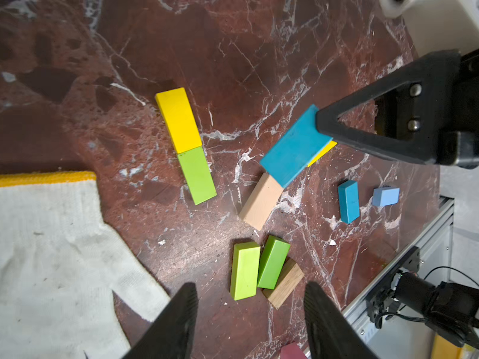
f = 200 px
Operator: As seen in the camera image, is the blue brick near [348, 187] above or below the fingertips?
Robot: above
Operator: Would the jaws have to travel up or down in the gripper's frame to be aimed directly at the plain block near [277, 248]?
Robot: down
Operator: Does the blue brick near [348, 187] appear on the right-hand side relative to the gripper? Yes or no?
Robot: yes
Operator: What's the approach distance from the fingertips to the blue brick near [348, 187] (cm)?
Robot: 21.0 centimetres
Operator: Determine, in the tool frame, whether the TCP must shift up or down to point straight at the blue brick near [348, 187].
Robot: down
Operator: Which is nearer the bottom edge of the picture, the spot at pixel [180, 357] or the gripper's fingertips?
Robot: the spot at pixel [180, 357]
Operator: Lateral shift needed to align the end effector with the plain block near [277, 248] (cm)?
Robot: right by 3.4 centimetres
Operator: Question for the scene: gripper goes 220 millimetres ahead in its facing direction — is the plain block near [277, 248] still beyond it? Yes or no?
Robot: no
